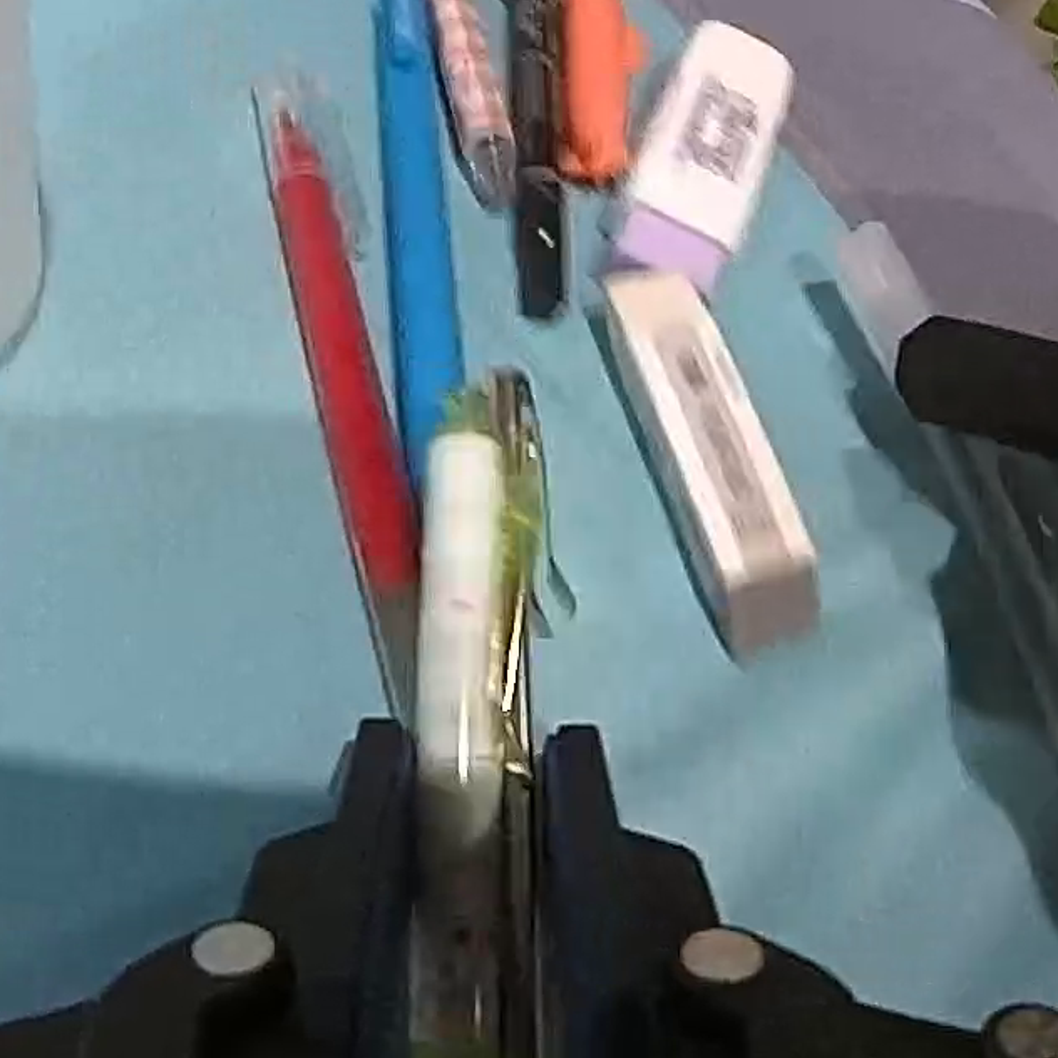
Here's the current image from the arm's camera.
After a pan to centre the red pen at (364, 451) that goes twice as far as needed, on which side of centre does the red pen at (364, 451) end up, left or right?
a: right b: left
a
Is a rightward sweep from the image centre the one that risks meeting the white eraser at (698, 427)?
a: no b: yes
b
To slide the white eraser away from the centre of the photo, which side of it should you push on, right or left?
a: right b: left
b
